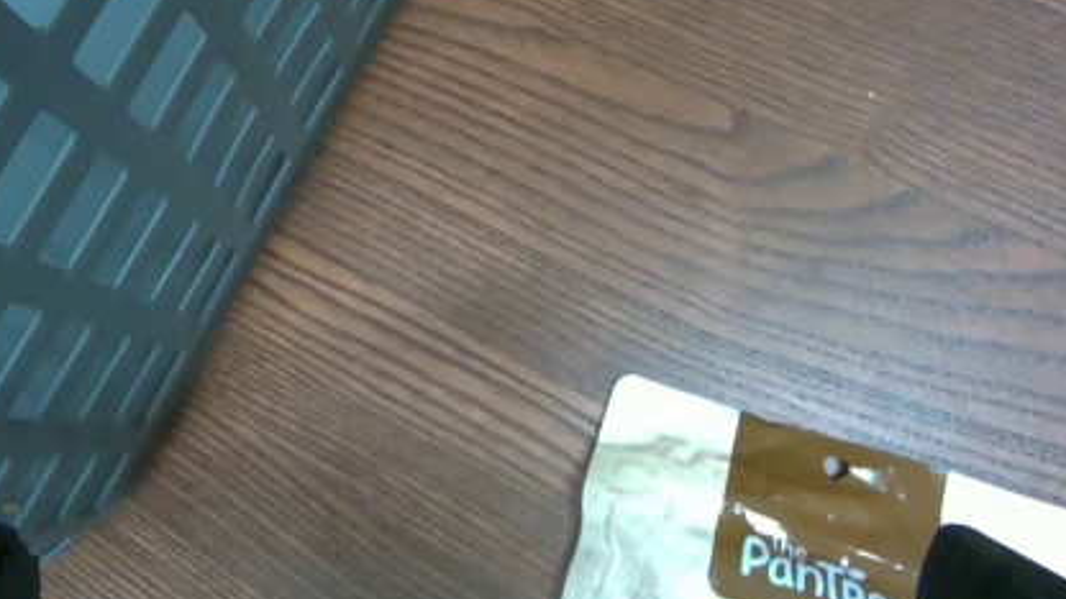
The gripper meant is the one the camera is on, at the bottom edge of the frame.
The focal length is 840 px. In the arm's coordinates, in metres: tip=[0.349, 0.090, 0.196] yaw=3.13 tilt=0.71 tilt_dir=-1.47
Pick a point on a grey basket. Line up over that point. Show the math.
Grey basket: at (11, 26)
Where the gripper would land: (515, 522)
Error right in the image ≈ -0.077 m
Error up in the image ≈ 0.084 m
Image right, in the arm's axes = (cos(yaw), sin(yaw)) = (cos(3.13), sin(3.13)) = (-1.000, 0.012)
Image up, in the arm's axes = (-sin(yaw), cos(yaw)) = (-0.012, -1.000)
Move = error right * image right + error up * image up = -0.077 * (-1.000, 0.012) + 0.084 * (-0.012, -1.000) = (0.076, -0.085) m
Target = tip + move = (0.349, 0.090) + (0.076, -0.085) = (0.425, 0.005) m
Length of the move = sqrt(0.076^2 + (-0.085)^2) = 0.114 m
Already lined up (within 0.02 m)? 0.114 >= 0.02, so no
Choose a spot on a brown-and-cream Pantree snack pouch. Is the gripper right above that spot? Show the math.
Brown-and-cream Pantree snack pouch: at (762, 523)
Where the gripper would land: (515, 522)
Error right in the image ≈ 0.080 m
Error up in the image ≈ 0.001 m
Image right, in the arm's axes = (cos(yaw), sin(yaw)) = (cos(3.13), sin(3.13)) = (-1.000, 0.012)
Image up, in the arm's axes = (-sin(yaw), cos(yaw)) = (-0.012, -1.000)
Move = error right * image right + error up * image up = 0.080 * (-1.000, 0.012) + 0.001 * (-0.012, -1.000) = (-0.080, 0.000) m
Target = tip + move = (0.349, 0.090) + (-0.080, 0.000) = (0.269, 0.090) m
Length of the move = sqrt((-0.080)^2 + 0.000^2) = 0.080 m
Lined up (within 0.02 m)? 0.080 >= 0.02, so no
